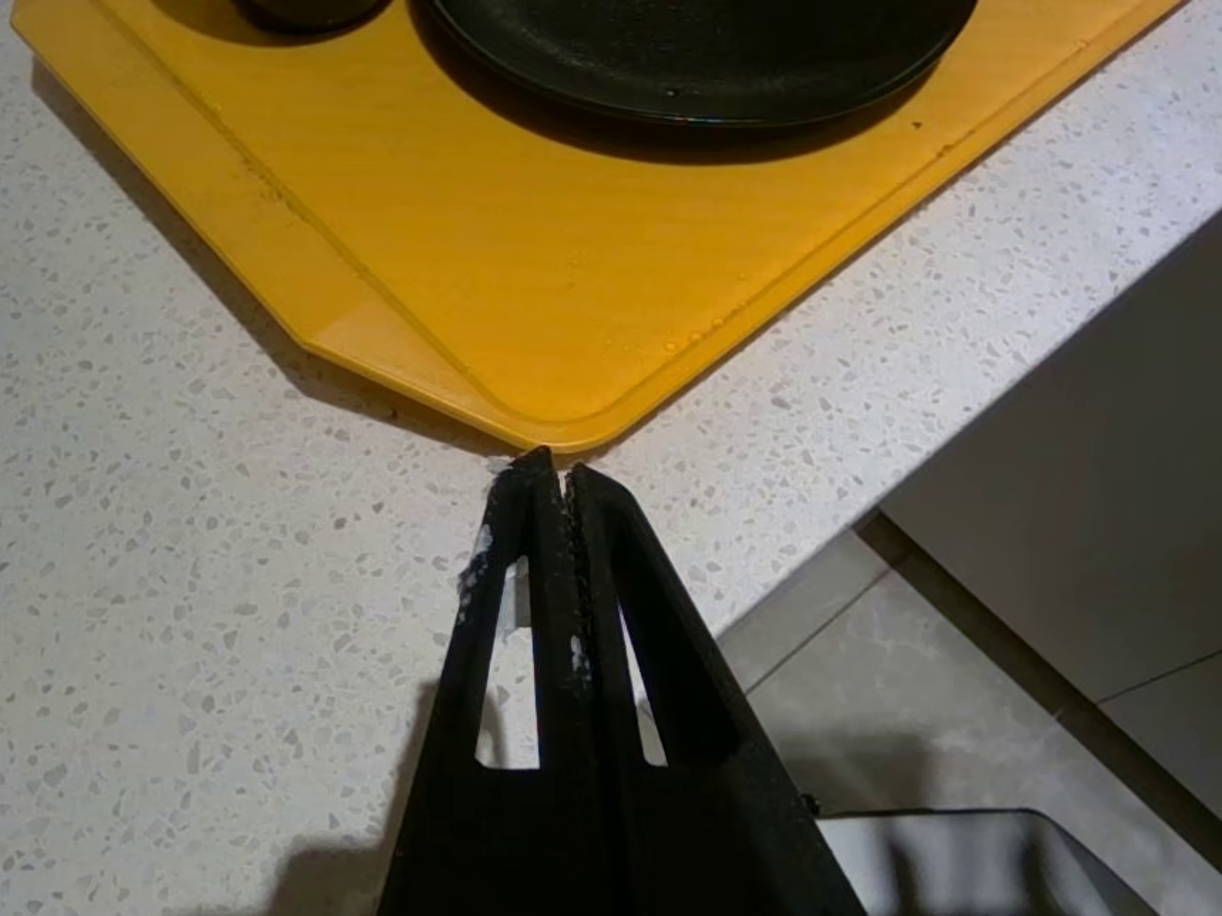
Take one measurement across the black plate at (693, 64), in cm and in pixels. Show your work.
Real size: about 15.4 cm
Edge pixels: (483, 64), (933, 64)
Size in pixels = 933 - 483 = 450 px
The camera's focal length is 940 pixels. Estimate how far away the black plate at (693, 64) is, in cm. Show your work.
Distance = focal length * real size / size in pixels = 940 * 15.4 / 450 = 32.2 cm
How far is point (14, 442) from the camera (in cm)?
27.7
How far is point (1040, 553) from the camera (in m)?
0.95
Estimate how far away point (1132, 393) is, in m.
0.75
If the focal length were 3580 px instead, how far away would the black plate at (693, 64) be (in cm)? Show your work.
Distance = focal length * real size / size in pixels = 3580 * 15.4 / 450 = 122.5 cm
